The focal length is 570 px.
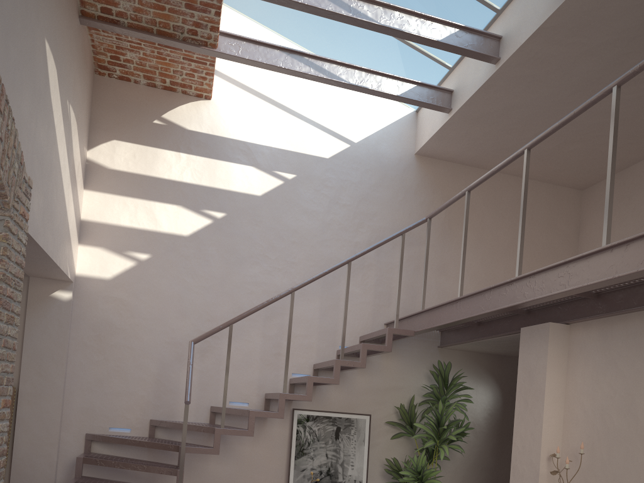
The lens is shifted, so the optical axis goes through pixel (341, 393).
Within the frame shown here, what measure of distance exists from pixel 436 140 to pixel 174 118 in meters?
2.82

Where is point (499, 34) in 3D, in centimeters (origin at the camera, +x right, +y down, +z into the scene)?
(138, -313, 497)

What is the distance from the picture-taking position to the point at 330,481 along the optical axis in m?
6.22

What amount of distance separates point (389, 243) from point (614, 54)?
2.77m

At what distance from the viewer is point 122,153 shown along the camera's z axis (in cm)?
580

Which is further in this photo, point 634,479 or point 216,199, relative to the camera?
point 216,199

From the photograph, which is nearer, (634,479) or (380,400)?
(634,479)

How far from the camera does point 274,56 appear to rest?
531 centimetres

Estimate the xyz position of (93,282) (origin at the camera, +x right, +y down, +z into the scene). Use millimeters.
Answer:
(-2487, -1115, 5720)

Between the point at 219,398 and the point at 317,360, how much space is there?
115 cm

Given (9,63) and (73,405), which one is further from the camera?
(73,405)

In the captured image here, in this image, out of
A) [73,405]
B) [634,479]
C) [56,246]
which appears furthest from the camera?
[73,405]

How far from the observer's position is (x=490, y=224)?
274 inches

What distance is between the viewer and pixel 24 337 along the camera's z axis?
5.47m

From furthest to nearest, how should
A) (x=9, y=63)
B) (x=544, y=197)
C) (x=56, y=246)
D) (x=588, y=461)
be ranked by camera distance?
(x=544, y=197), (x=56, y=246), (x=588, y=461), (x=9, y=63)

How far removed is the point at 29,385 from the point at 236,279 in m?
2.29

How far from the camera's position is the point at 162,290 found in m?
5.90

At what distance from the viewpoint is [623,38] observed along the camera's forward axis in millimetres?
4441

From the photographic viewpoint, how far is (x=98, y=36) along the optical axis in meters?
5.28

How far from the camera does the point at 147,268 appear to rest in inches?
231

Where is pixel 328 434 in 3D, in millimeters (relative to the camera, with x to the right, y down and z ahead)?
(-140, 451, 6259)

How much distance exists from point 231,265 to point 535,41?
11.3 ft

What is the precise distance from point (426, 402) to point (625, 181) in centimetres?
349
